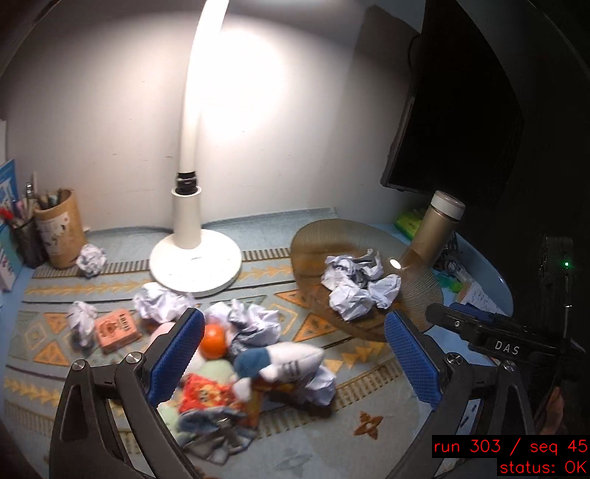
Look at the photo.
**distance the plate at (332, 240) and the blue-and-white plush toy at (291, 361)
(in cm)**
Approx. 29.0 centimetres

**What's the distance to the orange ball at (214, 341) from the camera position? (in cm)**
Approx. 21.2 centimetres

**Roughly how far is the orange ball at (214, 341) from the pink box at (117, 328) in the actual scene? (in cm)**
Approx. 13.4 centimetres

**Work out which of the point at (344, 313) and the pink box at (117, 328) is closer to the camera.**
The pink box at (117, 328)

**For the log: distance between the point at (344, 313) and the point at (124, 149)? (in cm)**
Approx. 44.2 centimetres

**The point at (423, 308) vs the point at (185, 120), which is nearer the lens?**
The point at (185, 120)

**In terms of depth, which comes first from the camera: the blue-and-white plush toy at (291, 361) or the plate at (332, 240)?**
The blue-and-white plush toy

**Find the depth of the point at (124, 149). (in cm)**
Approx. 27.8 centimetres

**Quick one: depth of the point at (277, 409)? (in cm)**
Approx. 20.3 centimetres

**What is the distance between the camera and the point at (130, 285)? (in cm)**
Approx. 28.2 centimetres

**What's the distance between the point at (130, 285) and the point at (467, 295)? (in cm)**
Approx. 67.7 centimetres

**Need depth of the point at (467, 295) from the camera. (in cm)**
Approx. 40.6 centimetres

